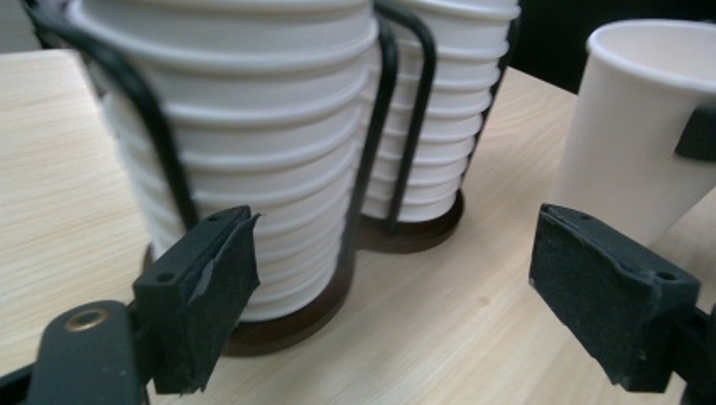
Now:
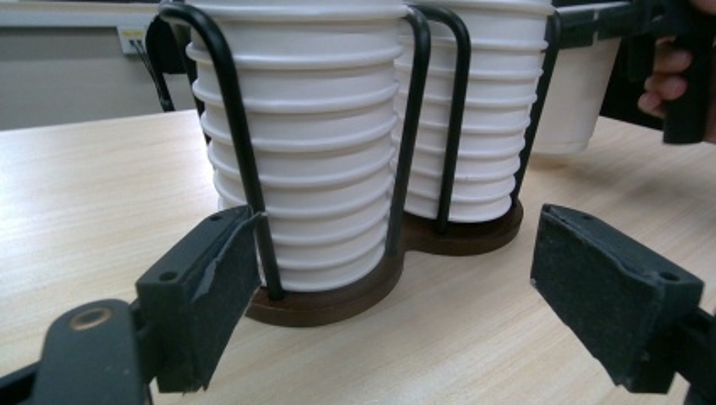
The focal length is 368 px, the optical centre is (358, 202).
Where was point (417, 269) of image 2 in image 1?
[368, 272]
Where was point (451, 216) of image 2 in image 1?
[401, 217]
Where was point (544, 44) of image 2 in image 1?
[505, 49]
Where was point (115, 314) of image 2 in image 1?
on the gripper
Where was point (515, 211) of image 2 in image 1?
[457, 207]
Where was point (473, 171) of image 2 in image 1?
[426, 176]
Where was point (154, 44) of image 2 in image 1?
out of view
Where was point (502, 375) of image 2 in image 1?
[450, 385]
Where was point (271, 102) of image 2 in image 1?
[220, 155]
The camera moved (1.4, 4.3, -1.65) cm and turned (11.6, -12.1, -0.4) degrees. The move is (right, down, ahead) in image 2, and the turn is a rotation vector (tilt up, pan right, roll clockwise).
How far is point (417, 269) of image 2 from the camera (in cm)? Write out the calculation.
Match in image 1: (368, 272)
Lens distortion: small
With the camera's turn undone = (368, 272) rotated by (-11.6, 12.1, 0.4) degrees = (450, 358)
Shift in y = 358 - 269 = 89 px
Pixels from centre = 358 - 202 = 156 px
Depth = (focal length * move down - pixels from centre * move ahead) / shift = (368 * 4.3 - 156 * (-1.65)) / 89 = (1582.4 - (-257.4)) / 89 = 1839.8 / 89 = 20.7 cm
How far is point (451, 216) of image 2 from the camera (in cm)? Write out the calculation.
Match in image 1: (401, 217)
Lens distortion: small
With the camera's turn undone = (401, 217) rotated by (-11.6, 12.1, 0.4) degrees = (486, 297)
Shift in y = 297 - 216 = 81 px
Pixels from centre = 297 - 202 = 95 px
Depth = (focal length * move down - pixels from centre * move ahead) / shift = (368 * 4.3 - 95 * (-1.65)) / 81 = (1582.4 - (-156.75)) / 81 = 1739.15 / 81 = 21.5 cm
